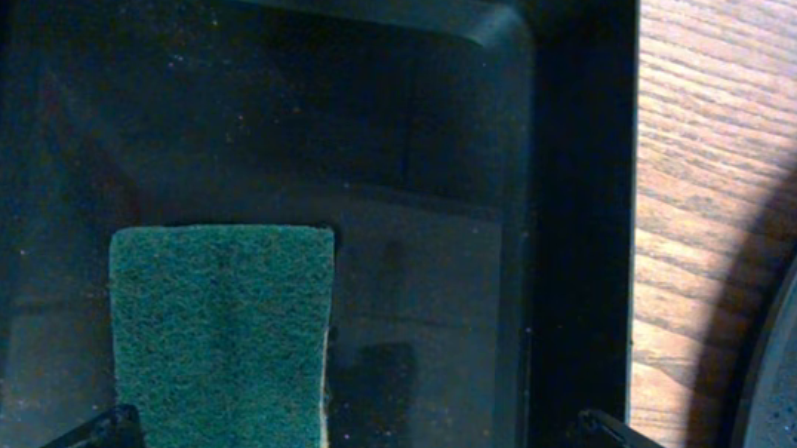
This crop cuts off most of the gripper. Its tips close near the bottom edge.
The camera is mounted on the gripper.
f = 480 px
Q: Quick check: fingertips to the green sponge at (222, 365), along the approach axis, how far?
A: 2.8 cm
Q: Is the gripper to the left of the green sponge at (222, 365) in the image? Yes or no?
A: no
